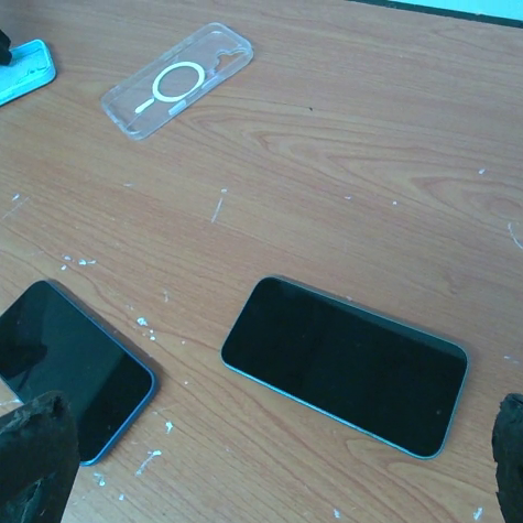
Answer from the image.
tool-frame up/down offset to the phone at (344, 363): down 10.9 centimeters
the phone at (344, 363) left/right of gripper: right
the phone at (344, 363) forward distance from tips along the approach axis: 14.1 centimeters
